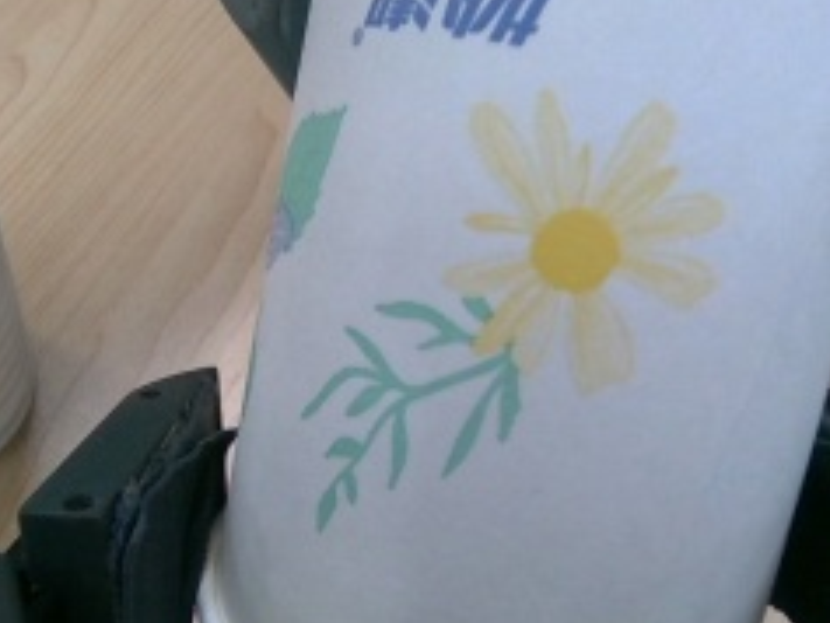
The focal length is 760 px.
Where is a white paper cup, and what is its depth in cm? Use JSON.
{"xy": [583, 180], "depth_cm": 6.2}
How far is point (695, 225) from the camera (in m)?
0.062
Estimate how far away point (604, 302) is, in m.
0.064
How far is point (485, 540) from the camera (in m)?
0.068
